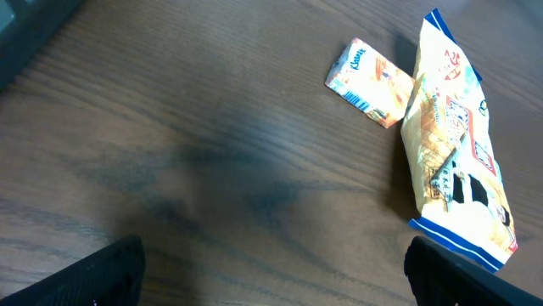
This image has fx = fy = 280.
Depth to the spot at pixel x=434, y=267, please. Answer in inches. 3.1in.
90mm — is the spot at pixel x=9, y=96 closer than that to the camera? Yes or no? No.
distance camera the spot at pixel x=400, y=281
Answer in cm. 22.1cm.
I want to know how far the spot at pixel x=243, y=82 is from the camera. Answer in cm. 23.2cm.
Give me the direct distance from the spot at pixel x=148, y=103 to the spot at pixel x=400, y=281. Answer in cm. 24.1cm.
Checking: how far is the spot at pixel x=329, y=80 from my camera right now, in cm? 25.7cm.
